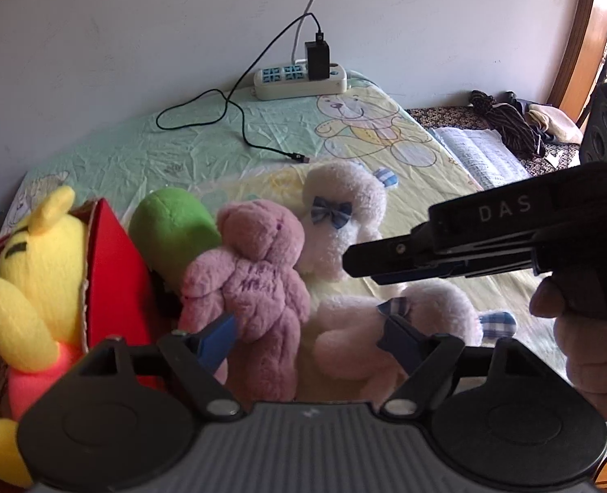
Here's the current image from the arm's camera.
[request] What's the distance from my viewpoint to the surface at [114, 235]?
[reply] about 7.1 inches
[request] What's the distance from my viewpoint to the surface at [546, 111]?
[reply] about 28.3 inches
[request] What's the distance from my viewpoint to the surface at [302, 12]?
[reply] about 17.9 inches
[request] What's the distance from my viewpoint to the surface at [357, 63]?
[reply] about 23.0 inches
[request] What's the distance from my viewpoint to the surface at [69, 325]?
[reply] about 4.4 inches
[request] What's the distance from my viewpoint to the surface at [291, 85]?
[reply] about 19.0 inches
